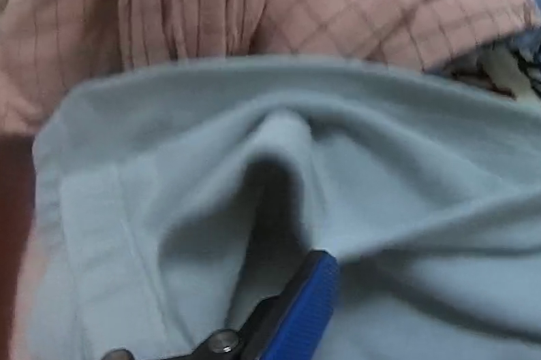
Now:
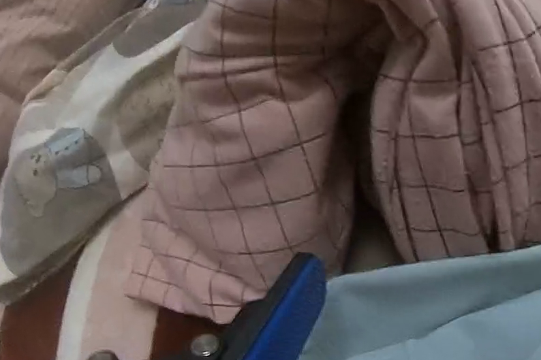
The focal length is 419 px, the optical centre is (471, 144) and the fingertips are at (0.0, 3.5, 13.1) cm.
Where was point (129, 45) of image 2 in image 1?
out of view
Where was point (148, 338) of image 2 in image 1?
out of view
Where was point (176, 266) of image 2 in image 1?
out of view
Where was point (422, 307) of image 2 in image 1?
[130, 115]
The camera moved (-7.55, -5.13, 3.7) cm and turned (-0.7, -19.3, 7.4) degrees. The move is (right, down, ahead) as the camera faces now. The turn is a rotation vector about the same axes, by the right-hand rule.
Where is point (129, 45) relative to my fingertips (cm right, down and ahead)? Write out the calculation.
Match in image 1: out of view, so can't triangulate
Depth ≈ 19.5 cm
Right of the camera ≈ -21.9 cm
Down from the camera ≈ -6.3 cm
Offset = (right, down, depth) - fingertips = (-21.9, -6.3, 19.5) - (0.0, 3.5, 13.1) = (-21.9, -9.8, 6.4) cm
Would the fingertips close on that exact spot? no
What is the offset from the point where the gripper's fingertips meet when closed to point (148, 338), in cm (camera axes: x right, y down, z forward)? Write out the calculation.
Match in image 1: out of view, so can't triangulate
Depth ≈ 14.1 cm
Right of the camera ≈ -15.7 cm
Down from the camera ≈ 9.5 cm
Offset = (right, down, depth) - fingertips = (-15.7, 9.5, 14.1) - (0.0, 3.5, 13.1) = (-15.7, 6.0, 1.0) cm
Would the fingertips close on that exact spot? no
